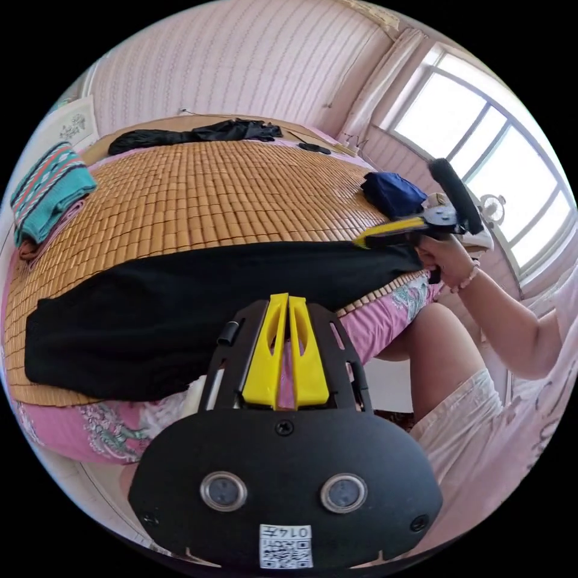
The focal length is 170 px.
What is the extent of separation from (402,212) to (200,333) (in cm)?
82.8

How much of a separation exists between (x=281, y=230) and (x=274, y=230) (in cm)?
1.6

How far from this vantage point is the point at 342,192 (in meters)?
0.579

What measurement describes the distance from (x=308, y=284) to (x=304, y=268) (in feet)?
0.104

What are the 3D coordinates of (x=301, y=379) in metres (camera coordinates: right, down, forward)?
(0.004, 0.036, 0.068)

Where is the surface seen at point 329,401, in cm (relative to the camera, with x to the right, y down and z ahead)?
(1.6, 4.5, 6.1)

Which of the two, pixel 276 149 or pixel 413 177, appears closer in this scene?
pixel 276 149

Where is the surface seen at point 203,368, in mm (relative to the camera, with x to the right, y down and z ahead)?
(-107, 91, 182)

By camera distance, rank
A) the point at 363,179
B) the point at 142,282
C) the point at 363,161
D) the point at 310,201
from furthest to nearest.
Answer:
the point at 363,161 → the point at 363,179 → the point at 310,201 → the point at 142,282

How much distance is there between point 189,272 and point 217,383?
0.210 m

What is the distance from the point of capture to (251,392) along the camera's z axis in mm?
61

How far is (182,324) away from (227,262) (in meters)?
0.116

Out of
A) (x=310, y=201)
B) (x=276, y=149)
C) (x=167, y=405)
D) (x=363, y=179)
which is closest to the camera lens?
(x=167, y=405)

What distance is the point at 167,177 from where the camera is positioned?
1.101 feet

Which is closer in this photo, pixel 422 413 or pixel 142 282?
pixel 142 282

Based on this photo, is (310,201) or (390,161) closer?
(310,201)

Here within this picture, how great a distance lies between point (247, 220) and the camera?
33.5 cm

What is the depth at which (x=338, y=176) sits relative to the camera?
26.41 inches

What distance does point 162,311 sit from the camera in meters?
0.184

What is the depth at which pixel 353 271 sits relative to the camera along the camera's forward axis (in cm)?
34.5

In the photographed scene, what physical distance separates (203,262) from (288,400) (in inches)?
9.38

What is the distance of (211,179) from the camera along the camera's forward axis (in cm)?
37.7

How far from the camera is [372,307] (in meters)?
0.330
